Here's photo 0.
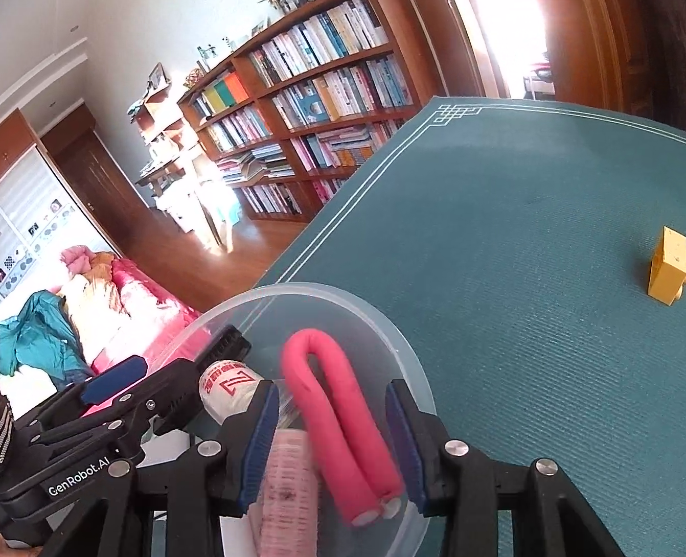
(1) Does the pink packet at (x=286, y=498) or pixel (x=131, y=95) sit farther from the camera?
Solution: It's pixel (x=131, y=95).
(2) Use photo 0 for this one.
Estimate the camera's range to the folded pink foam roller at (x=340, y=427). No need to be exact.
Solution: I'd say 127 millimeters.
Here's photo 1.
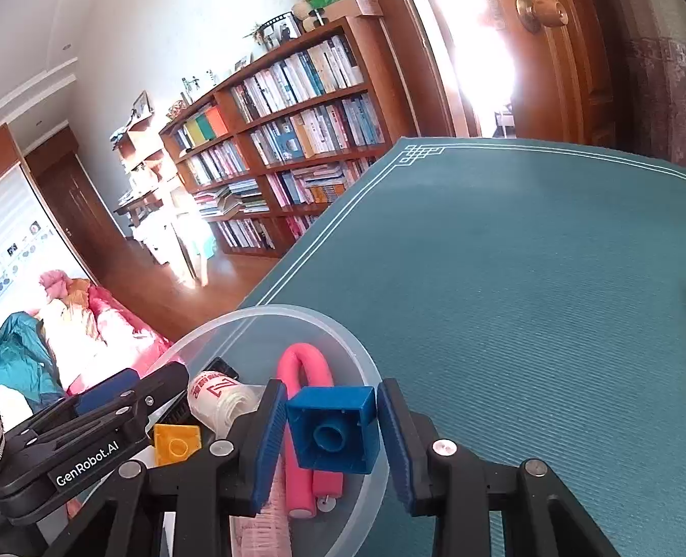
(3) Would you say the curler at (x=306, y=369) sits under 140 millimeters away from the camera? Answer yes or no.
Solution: No.
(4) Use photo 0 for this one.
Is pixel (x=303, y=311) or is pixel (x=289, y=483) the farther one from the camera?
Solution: Pixel (x=303, y=311), by depth.
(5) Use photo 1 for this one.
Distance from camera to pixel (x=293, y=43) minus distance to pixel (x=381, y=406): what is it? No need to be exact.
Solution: It's 808 millimeters deeper.
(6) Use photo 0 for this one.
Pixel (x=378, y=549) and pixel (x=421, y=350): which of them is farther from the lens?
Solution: Looks like pixel (x=421, y=350).
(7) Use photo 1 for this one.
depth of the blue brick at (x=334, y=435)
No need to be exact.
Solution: The blue brick at (x=334, y=435) sits about 107 millimeters away.
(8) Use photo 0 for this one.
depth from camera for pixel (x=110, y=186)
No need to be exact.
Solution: Maybe 3929 millimeters.
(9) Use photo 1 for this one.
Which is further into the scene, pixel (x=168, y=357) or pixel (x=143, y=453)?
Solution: My answer is pixel (x=168, y=357).
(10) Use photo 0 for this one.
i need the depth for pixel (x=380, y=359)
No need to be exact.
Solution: Estimated at 149 millimeters.
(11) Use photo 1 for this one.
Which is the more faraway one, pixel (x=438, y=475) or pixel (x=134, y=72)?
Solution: pixel (x=134, y=72)
